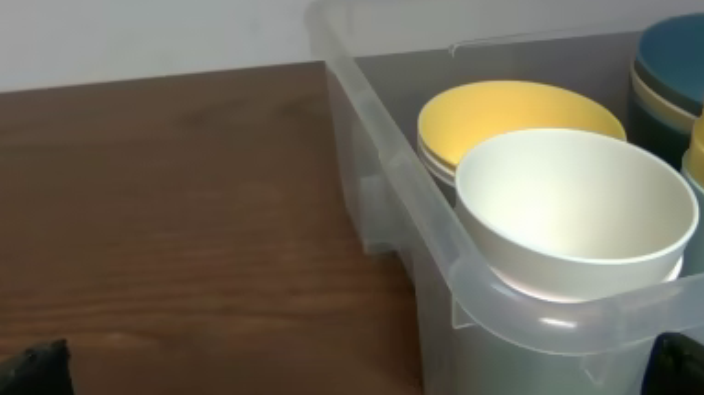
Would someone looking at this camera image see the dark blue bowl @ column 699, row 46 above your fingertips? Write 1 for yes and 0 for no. 1
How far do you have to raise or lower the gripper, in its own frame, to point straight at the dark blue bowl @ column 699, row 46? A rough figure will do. 0.04 meters down
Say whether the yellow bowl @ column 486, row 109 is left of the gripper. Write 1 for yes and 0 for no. 0
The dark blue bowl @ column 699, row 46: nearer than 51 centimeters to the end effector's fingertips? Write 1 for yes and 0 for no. 1
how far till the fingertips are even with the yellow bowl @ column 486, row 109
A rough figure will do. 0.28 meters
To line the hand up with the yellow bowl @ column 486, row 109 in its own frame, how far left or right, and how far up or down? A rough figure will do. 0.09 meters right / 0.07 meters down
